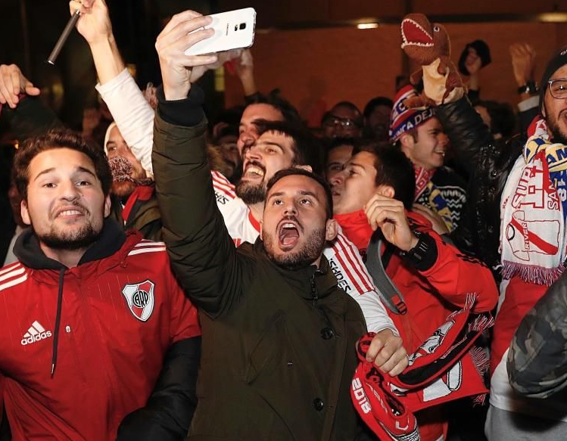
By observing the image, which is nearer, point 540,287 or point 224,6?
point 540,287

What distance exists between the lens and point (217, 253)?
8.13ft

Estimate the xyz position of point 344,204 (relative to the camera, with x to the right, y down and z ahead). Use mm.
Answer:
(294, -76, 3818)

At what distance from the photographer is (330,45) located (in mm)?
9823

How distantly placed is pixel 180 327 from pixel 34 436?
2.01 feet

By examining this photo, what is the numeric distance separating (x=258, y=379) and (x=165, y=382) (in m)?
0.38

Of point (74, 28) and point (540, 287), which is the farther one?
point (74, 28)

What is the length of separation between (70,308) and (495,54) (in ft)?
23.7

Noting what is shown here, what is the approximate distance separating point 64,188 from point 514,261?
70.9 inches

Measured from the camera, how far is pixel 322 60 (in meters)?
9.89

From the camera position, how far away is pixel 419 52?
12.3 ft

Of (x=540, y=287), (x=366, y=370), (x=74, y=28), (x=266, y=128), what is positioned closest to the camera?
(x=366, y=370)

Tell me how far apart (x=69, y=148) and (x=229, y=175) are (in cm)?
164

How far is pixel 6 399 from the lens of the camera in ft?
9.29

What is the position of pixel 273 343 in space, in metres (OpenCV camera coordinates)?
(-0.03, 0.40, 2.58)

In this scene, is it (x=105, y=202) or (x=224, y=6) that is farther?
(x=224, y=6)

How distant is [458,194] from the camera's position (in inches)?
192

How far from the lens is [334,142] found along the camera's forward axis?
189 inches

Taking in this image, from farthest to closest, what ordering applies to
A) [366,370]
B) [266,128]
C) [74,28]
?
[74,28]
[266,128]
[366,370]

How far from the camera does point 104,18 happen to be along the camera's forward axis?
10.8 ft

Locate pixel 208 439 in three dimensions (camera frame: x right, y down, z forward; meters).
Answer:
(-0.24, 0.70, 2.55)

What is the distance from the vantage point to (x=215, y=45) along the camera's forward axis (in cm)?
209

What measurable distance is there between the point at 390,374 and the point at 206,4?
8.12 metres
